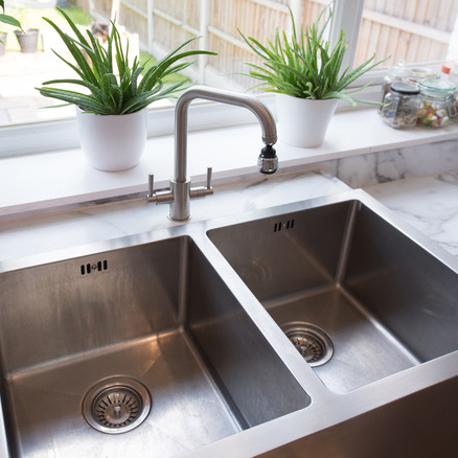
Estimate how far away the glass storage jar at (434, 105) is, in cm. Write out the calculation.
Endpoints: (436, 77), (436, 128)
Actual span ≈ 13.8 cm
Span in the image = 128 − 77 = 51 px
Focal length ≈ 550 px
Distance from the camera = focal length × actual span ÷ span in the image = 550 × 13.8 ÷ 51 = 148.8 cm
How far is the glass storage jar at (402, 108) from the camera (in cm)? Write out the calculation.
Endpoints: (399, 81), (399, 129)
Actual span ≈ 12.8 cm
Span in the image = 129 − 81 = 48 px
Distance from the camera = focal length × actual span ÷ span in the image = 550 × 12.8 ÷ 48 = 146.7 cm
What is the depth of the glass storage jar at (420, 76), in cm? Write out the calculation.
Endpoints: (407, 75), (436, 75)
Actual span ≈ 8.1 cm
Span in the image = 436 − 407 = 29 px
Distance from the camera = focal length × actual span ÷ span in the image = 550 × 8.1 ÷ 29 = 153.6 cm
